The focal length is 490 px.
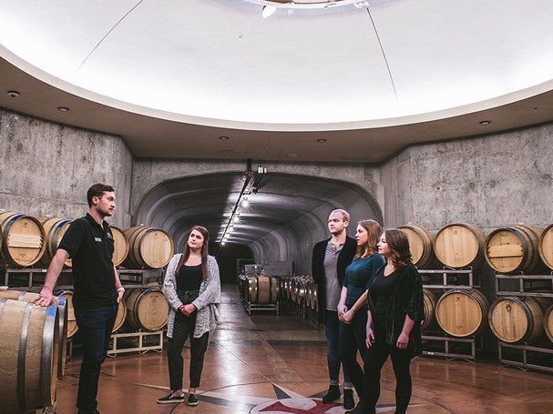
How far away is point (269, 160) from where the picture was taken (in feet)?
39.8

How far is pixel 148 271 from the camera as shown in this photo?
8.51m

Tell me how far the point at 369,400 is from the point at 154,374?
314cm

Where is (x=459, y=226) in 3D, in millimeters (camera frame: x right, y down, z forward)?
(2930, 301, 8189)

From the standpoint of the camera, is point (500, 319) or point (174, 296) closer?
point (174, 296)

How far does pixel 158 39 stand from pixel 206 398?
216 inches

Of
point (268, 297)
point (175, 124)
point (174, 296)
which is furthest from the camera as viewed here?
point (268, 297)

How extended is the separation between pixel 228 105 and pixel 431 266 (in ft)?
15.6

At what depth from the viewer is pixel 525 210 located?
9.34 m

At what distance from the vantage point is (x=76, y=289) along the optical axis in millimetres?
3763

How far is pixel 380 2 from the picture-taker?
7.19 meters

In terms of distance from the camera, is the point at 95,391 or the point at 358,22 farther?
the point at 358,22

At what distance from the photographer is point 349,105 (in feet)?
31.1

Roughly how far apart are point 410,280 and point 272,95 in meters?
6.32

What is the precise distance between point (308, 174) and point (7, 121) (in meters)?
6.93

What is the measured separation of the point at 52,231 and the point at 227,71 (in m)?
4.06

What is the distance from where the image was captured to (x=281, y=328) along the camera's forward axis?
37.1 feet

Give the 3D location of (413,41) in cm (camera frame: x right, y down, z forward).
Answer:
(217, -266, 799)

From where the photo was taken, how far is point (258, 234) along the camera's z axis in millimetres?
32090

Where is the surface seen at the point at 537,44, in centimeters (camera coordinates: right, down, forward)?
(381, -240, 747)

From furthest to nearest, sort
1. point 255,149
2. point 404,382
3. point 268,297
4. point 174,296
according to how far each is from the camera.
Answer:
1. point 268,297
2. point 255,149
3. point 174,296
4. point 404,382

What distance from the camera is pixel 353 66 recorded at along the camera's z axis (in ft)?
28.5

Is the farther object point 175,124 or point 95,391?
point 175,124
